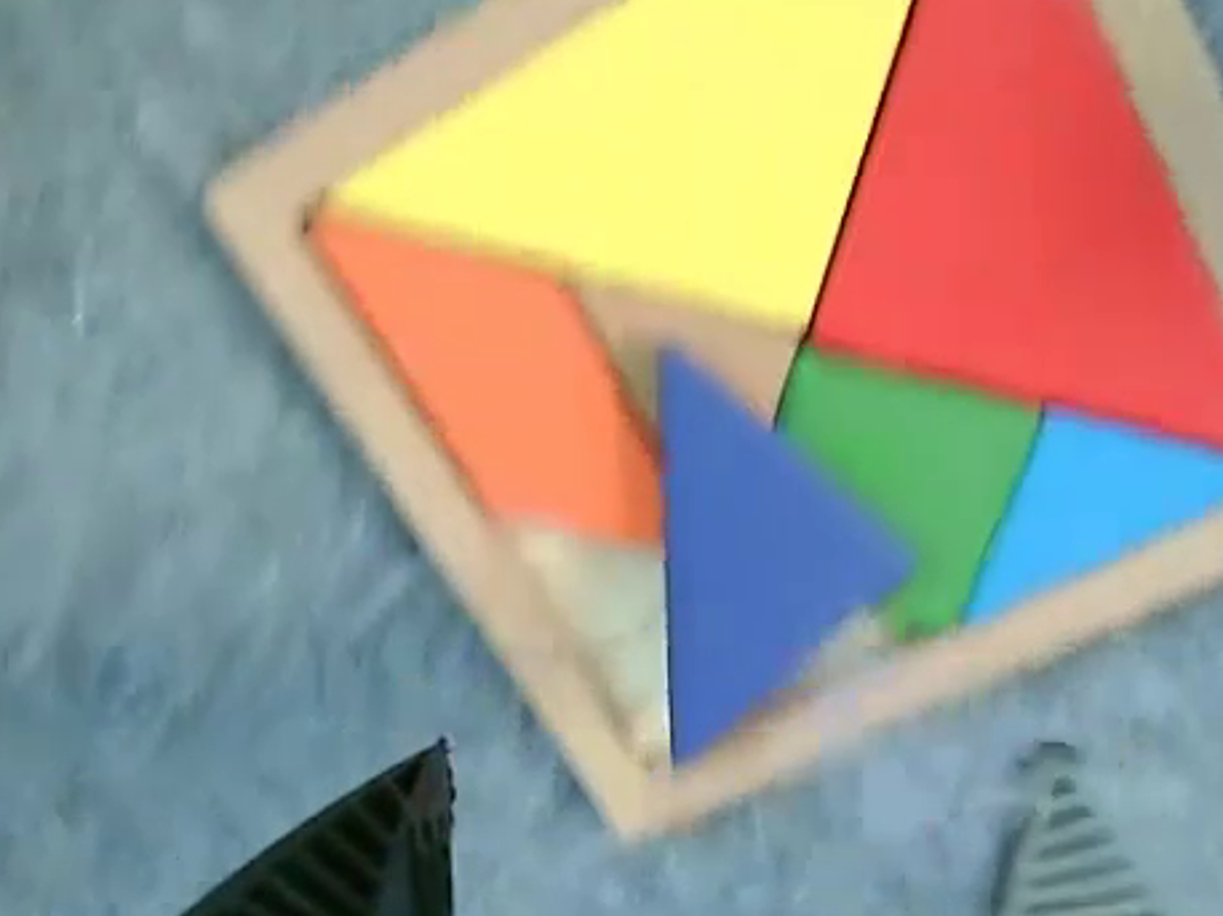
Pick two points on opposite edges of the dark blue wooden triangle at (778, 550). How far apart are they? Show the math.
Real span: about 3.4 cm
Opposite edges: (666, 554), (903, 546)
Span in the image = sqrt((903 - 666)^2 + (554 - 546)^2) = 237 px
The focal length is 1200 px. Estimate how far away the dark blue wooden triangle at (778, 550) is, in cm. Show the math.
Depth = focal length * real span / span in the image = 1200 * 3.4 / 237 = 17.2 cm
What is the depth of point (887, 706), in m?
0.19
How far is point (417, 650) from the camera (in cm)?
19.5
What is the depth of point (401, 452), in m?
0.17
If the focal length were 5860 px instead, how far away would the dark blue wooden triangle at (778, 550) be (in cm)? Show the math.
Depth = focal length * real span / span in the image = 5860 * 3.4 / 237 = 84.1 cm
